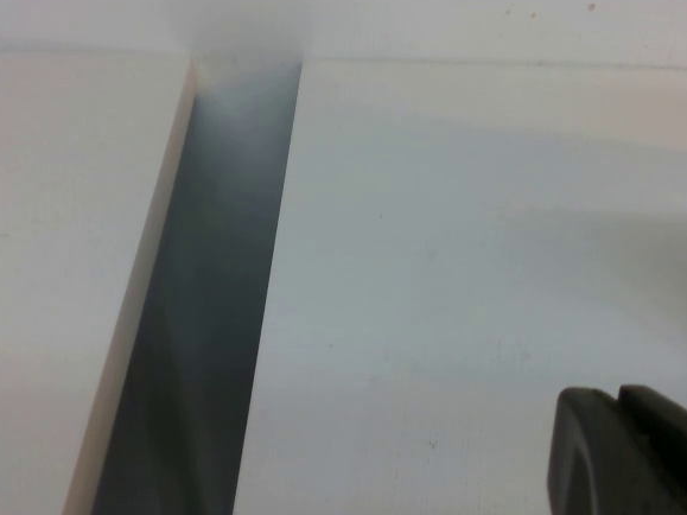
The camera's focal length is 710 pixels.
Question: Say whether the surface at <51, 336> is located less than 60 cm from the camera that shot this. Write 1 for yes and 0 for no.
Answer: 1

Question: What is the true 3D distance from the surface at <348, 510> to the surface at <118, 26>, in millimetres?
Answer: They're about 460 mm apart.

